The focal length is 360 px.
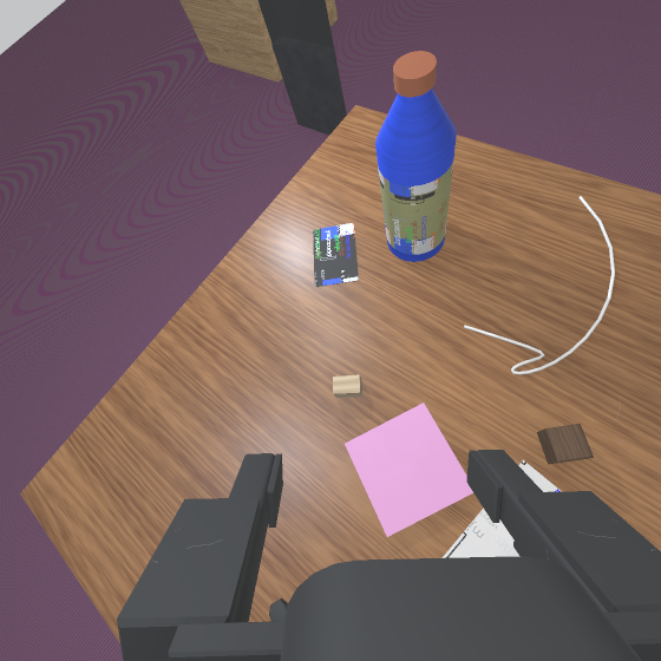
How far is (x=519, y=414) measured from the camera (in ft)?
1.10

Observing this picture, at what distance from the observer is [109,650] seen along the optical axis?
1127mm

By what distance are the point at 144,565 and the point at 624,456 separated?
0.45 metres

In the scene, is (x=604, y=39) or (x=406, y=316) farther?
(x=604, y=39)

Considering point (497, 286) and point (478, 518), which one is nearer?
point (478, 518)

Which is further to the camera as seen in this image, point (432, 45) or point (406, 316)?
point (432, 45)

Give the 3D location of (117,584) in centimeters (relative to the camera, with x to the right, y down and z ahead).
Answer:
(-20.9, 25.0, 35.5)

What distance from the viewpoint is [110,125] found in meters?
2.27

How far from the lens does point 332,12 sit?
2.12 meters

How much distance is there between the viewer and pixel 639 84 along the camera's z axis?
1.52 m

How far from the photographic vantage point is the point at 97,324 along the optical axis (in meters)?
1.66

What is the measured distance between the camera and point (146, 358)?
0.45 m

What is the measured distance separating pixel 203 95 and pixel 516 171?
2.35 metres

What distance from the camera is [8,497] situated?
1.41 meters

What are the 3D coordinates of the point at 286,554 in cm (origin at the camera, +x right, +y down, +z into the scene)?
(-4.1, 20.6, 33.3)

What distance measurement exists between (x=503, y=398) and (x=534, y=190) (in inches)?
10.00

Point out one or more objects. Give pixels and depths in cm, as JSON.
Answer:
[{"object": "block", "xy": [347, 386], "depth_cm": 36.4}, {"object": "card", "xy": [334, 255], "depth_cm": 45.0}, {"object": "cube", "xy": [564, 444], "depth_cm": 29.6}, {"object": "bottle", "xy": [416, 161], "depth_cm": 29.4}, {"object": "tile", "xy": [407, 469], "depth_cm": 33.1}]

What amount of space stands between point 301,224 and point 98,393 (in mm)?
1443
